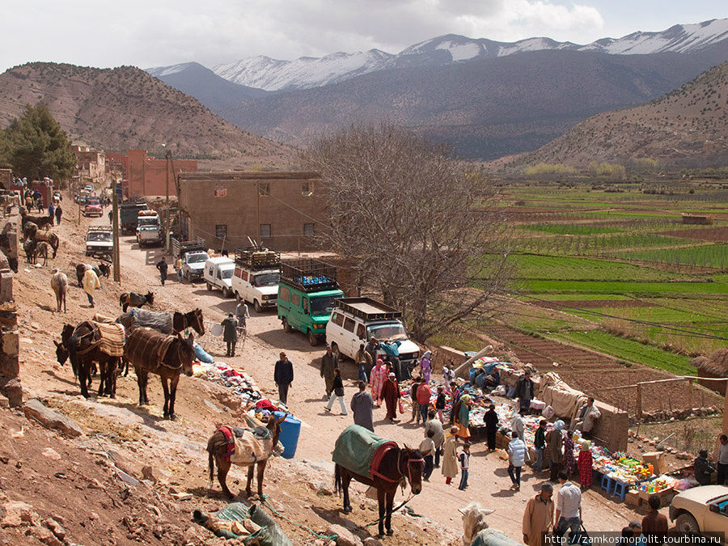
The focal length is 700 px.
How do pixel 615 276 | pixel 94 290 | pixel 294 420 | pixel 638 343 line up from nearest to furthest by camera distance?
pixel 294 420 < pixel 94 290 < pixel 638 343 < pixel 615 276

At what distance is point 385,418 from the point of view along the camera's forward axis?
633 inches

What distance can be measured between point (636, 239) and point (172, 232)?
4348 cm

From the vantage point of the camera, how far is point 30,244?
24078mm

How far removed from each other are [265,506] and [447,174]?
28700 millimetres

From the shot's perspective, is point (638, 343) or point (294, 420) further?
point (638, 343)

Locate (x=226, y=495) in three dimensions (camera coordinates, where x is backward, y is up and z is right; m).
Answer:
(-8.39, -2.67, -1.65)

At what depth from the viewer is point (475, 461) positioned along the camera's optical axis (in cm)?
1432

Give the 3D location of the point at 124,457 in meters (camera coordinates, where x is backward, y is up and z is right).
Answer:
(-8.59, -2.27, -2.94)

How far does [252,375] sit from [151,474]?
1026cm

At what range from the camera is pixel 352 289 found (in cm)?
3388

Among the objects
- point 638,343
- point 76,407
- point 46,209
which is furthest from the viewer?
point 46,209

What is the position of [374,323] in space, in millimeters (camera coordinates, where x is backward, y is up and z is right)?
(-19500, -1398, 304)

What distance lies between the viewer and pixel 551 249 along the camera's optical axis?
63031 millimetres

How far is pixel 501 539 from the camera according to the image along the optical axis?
805 centimetres

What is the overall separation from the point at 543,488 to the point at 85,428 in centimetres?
619

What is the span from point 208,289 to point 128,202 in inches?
1282

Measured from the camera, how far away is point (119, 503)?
7.05 metres

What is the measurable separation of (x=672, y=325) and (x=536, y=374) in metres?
18.9

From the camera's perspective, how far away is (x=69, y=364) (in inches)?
541

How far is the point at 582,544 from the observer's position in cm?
990

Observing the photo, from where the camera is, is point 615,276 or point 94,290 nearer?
point 94,290

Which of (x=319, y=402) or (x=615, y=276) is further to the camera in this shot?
(x=615, y=276)
